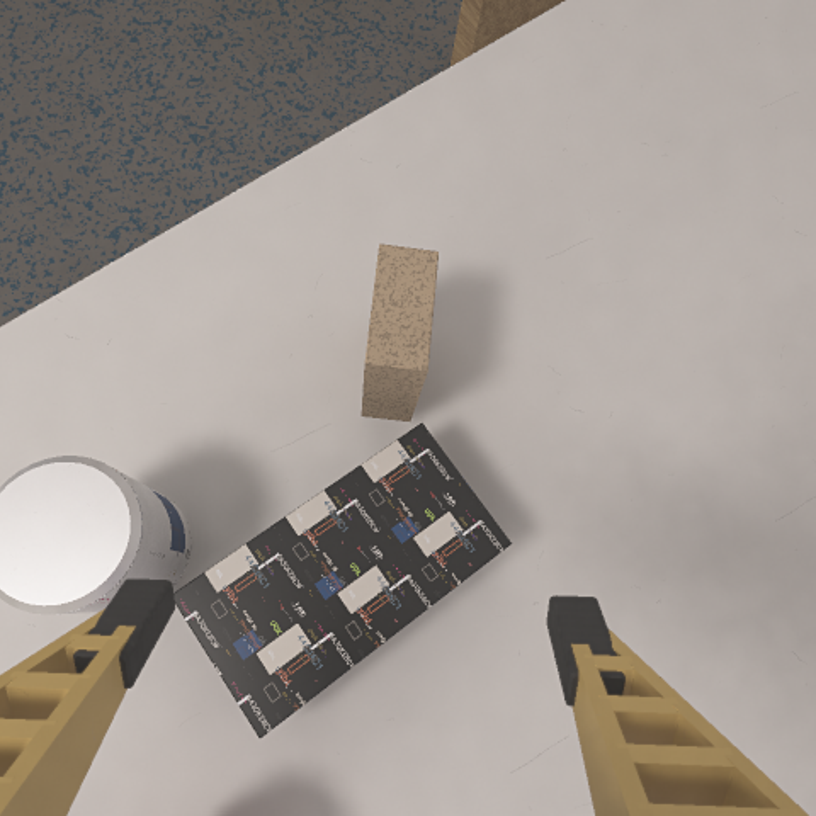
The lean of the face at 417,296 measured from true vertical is 90 degrees.
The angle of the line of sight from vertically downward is 17 degrees.
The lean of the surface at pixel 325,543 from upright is 90 degrees.
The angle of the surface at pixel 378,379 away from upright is 0 degrees.
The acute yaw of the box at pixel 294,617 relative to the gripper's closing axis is 38 degrees.
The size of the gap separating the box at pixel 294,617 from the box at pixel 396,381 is 1.4 centimeters.
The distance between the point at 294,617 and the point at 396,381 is 14.1 centimeters.
